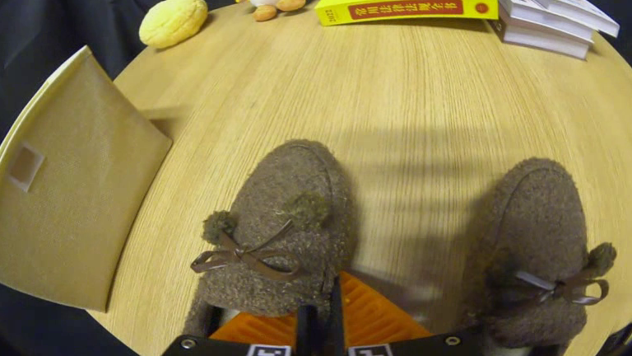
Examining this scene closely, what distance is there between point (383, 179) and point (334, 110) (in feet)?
0.330

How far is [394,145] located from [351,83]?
104 mm

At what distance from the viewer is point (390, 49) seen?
291 millimetres

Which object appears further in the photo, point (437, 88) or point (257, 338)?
point (437, 88)

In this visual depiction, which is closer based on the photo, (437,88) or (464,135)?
(464,135)

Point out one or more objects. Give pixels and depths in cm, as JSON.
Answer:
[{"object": "table", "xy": [410, 98], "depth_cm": 24.6}]

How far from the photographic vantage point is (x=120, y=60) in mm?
741

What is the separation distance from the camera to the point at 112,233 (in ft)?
0.705

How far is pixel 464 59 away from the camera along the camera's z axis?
10.00 inches

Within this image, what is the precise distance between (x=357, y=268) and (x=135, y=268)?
0.222 metres

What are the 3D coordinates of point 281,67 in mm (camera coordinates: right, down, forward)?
(-47, -166, 326)

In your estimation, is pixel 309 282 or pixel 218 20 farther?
pixel 218 20

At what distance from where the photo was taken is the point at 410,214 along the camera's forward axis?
0.192m

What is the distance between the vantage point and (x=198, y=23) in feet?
1.534

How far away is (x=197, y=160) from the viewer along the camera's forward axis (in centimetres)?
27.4

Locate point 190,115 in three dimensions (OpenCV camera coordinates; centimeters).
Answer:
(-16.7, -9.3, 32.2)

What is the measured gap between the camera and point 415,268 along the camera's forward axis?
17.1 centimetres

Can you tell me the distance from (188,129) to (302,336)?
0.996 feet
